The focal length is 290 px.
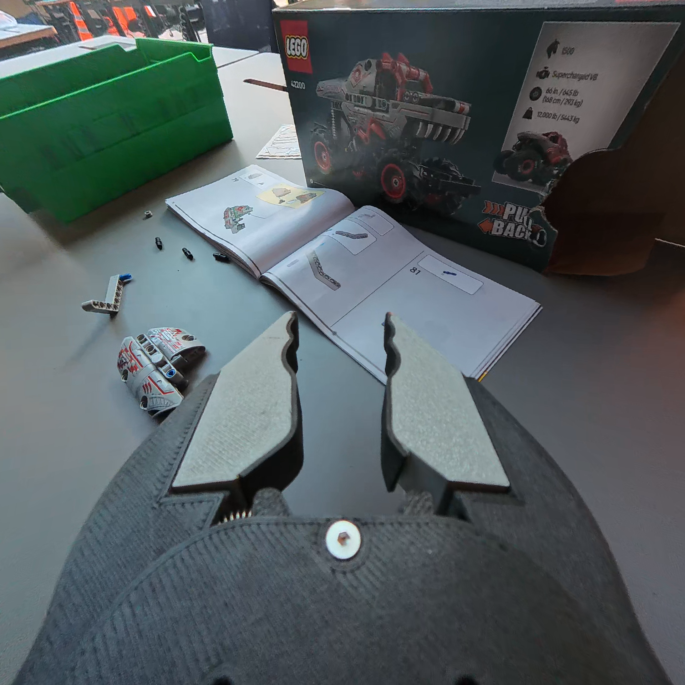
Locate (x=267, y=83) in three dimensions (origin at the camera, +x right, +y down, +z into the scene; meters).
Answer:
(-0.155, -0.535, 0.594)

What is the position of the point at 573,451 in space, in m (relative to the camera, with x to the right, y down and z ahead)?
(0.126, 0.059, 0.156)

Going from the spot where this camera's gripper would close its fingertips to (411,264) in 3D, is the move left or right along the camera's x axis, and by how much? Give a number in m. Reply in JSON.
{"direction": "right", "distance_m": 0.060}

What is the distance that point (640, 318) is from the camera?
0.648 ft

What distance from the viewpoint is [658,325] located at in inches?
7.62

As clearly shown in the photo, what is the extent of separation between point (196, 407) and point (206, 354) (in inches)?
5.97

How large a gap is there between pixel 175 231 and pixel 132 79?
0.178 meters

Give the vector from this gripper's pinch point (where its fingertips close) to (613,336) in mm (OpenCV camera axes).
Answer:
(181, 10, 39)

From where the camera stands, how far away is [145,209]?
0.353 metres

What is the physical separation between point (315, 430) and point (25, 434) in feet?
0.663

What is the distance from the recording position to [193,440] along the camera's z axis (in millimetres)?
71

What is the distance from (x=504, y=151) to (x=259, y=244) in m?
0.199

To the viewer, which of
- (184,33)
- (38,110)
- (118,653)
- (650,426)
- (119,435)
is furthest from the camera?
(184,33)

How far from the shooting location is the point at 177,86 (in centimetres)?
35.8

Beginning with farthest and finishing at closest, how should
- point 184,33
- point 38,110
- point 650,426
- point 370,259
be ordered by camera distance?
point 184,33
point 38,110
point 370,259
point 650,426

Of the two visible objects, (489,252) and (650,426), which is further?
(489,252)

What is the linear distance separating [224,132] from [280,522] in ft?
1.777

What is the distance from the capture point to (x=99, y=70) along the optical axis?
43.4 cm

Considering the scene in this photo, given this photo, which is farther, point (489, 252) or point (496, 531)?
point (489, 252)

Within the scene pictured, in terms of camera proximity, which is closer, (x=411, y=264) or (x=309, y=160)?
(x=411, y=264)

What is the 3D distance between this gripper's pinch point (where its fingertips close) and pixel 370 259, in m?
0.112

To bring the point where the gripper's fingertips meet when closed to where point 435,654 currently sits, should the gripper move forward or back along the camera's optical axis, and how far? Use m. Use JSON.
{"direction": "back", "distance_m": 0.114}

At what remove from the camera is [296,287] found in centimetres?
22.7

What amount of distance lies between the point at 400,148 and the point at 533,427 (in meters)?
0.225

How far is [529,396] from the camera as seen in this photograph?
176 millimetres

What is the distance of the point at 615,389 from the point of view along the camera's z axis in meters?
0.172

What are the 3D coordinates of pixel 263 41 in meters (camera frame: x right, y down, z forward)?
(-0.321, -1.222, 1.167)
